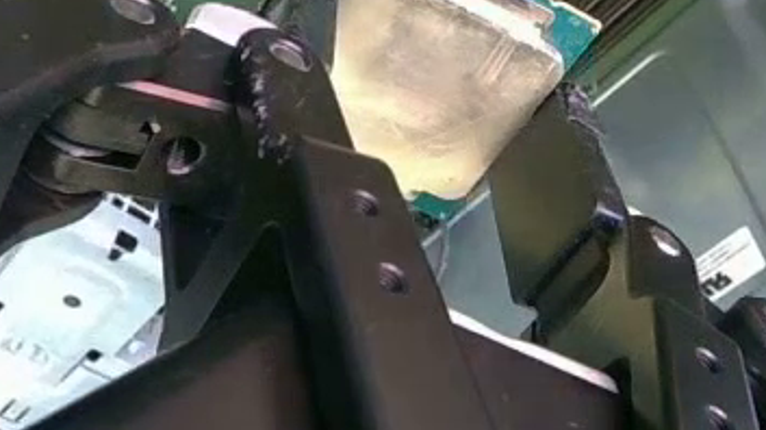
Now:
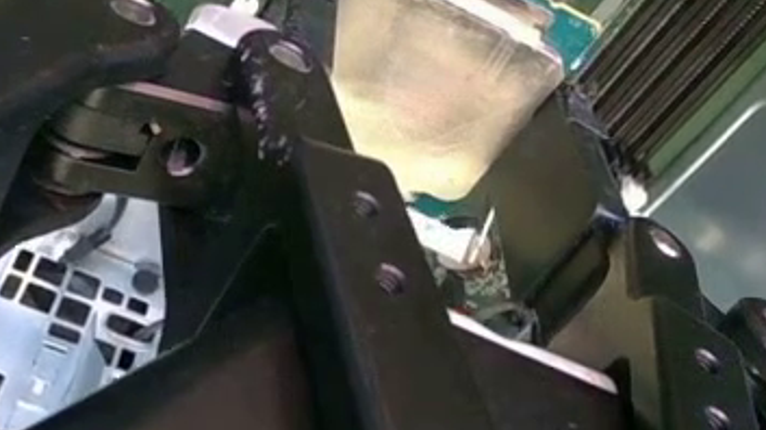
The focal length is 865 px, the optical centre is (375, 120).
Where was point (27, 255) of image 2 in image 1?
out of view
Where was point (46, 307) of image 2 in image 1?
hidden
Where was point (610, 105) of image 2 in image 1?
hidden
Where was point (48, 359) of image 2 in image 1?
hidden
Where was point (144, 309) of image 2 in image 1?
hidden
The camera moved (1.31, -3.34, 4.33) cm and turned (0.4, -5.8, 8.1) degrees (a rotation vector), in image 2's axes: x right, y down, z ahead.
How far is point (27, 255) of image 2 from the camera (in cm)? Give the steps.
Match in image 1: out of view, so can't triangulate
Depth ≈ 31.8 cm
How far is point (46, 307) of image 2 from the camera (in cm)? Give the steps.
Match in image 1: hidden, so can't triangulate
Depth ≈ 30.6 cm
